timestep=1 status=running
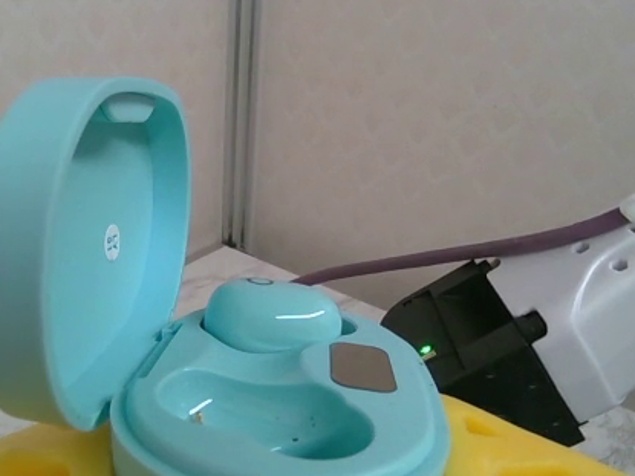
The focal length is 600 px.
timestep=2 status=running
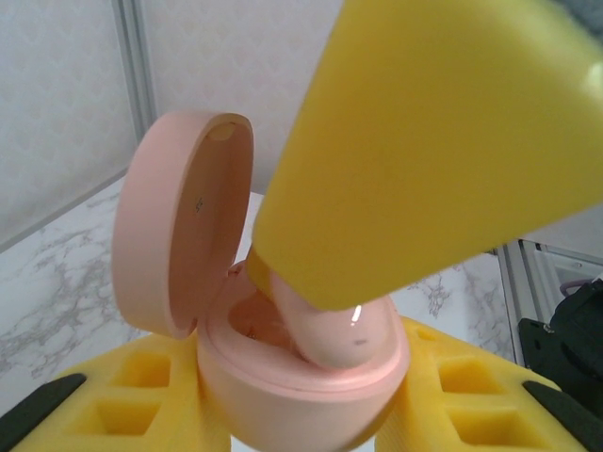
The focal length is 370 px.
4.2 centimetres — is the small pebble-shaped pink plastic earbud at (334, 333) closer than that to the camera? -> nope
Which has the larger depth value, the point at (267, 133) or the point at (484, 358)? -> the point at (267, 133)
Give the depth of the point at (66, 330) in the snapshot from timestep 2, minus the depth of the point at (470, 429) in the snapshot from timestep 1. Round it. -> 35 centimetres
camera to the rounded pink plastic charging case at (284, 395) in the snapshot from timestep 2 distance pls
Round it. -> 5 centimetres
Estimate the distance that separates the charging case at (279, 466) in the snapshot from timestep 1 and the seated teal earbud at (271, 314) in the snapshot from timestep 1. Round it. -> 3 centimetres
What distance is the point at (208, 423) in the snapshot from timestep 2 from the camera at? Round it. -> 6 centimetres
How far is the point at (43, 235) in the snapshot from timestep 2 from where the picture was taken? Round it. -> 56 centimetres
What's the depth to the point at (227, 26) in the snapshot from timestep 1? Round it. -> 84 centimetres
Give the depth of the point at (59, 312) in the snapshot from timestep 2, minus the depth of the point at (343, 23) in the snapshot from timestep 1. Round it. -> -34 centimetres
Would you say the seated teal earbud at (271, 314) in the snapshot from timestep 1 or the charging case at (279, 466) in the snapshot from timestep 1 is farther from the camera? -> the seated teal earbud
